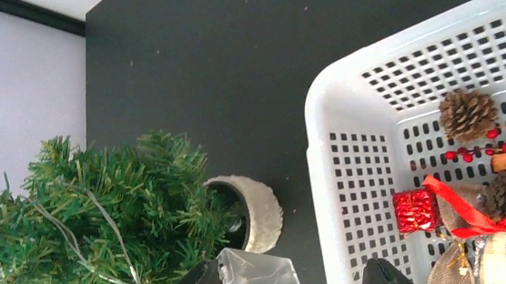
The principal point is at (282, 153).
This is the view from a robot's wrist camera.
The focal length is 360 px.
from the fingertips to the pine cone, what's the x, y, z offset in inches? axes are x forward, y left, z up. (7.4, -5.7, 2.6)
